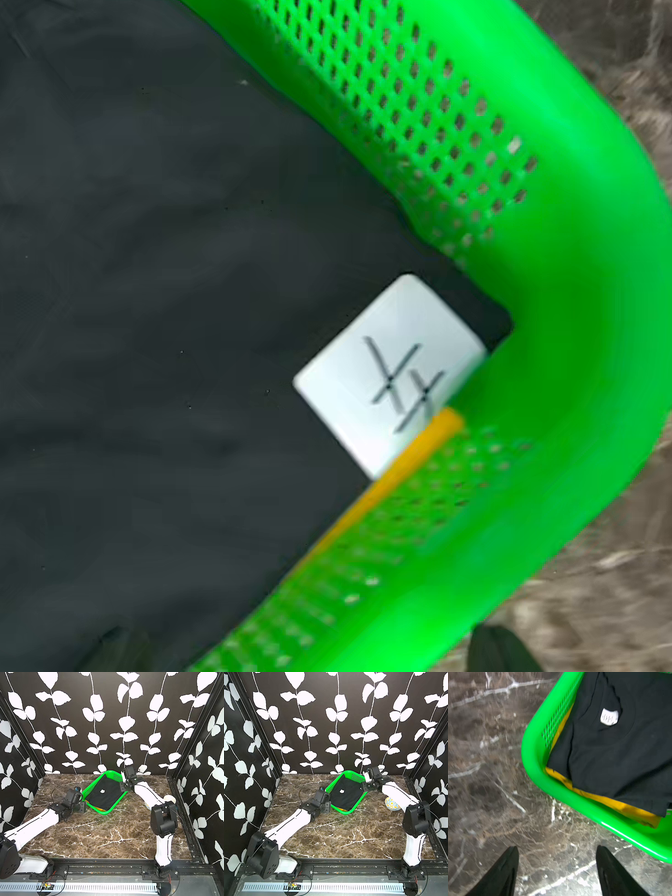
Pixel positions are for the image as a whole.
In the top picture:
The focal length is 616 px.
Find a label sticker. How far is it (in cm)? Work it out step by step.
Position in the image: (388, 373)
Edge pixels: (332, 432), (453, 311)
Size in the image = sqrt((453 - 332)^2 + (432 - 311)^2) = 171 px
Actual size: about 4.8 cm
Distance = focal length * actual size / size in the image = 616 * 4.8 / 171 = 17.3 cm
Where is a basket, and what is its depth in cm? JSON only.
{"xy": [616, 213], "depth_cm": 15.6}
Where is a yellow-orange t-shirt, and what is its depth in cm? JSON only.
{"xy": [388, 478], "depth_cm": 17.8}
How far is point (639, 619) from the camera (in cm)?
22.5
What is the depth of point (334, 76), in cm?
22.3
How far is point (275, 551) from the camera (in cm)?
17.3
